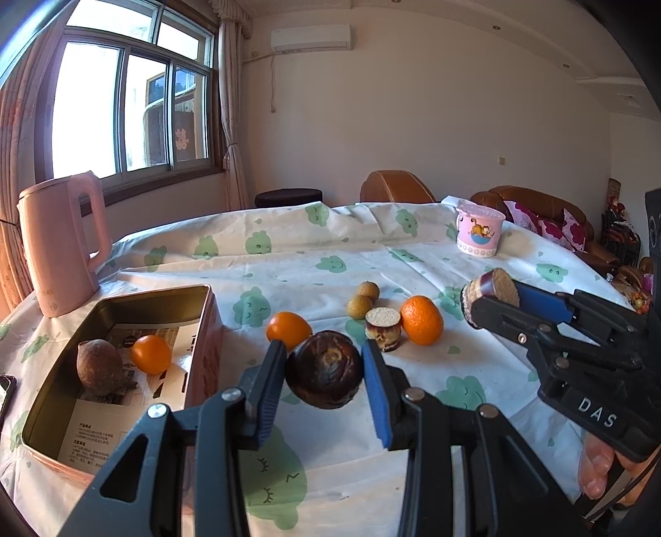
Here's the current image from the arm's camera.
Give me the width of the dark brown fruit located at (324, 374), please.
=> About 36 mm.
For the log: distance between the dark brown fruit located at (324, 374) and the tablecloth located at (289, 264)?
=> About 283 mm.
What's the depth to the dark brown fruit located at (324, 374)?
=> About 107 mm.
